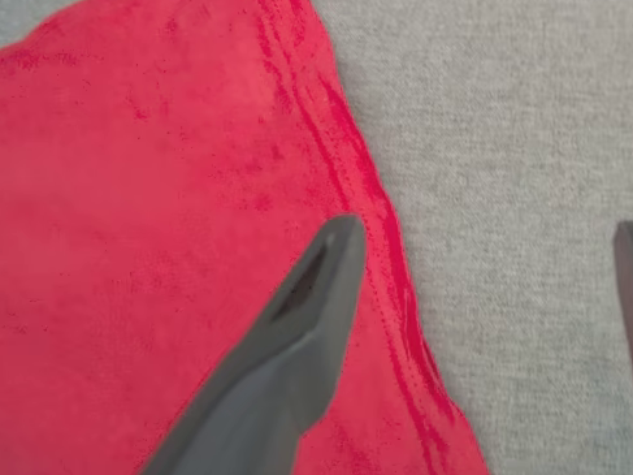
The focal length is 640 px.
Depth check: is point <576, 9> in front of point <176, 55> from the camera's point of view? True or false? true
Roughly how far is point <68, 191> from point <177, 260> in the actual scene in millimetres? 54 millimeters or so.
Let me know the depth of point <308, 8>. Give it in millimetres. Around 241 millimeters.
